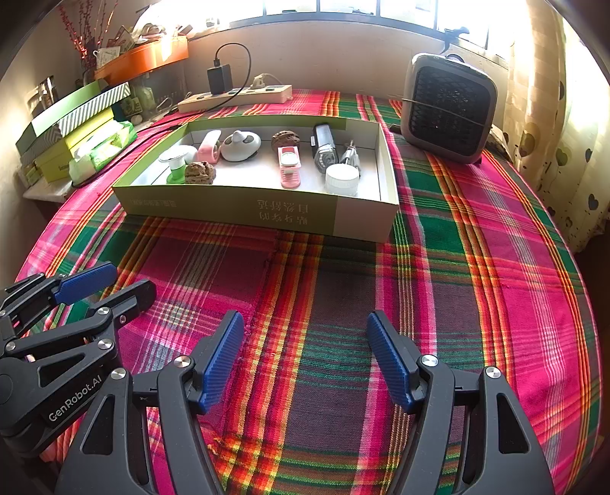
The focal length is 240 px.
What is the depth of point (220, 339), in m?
0.086
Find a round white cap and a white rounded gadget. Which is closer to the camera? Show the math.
Round white cap: pixel (342, 178), depth: about 17.6 cm
White rounded gadget: pixel (240, 145), depth: about 22.2 cm
Compare the depths: 17.6 < 22.2
Closer: round white cap
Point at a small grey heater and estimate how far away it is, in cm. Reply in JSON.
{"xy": [450, 98], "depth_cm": 18.5}
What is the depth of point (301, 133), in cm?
24.3
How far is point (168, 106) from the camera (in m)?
0.474
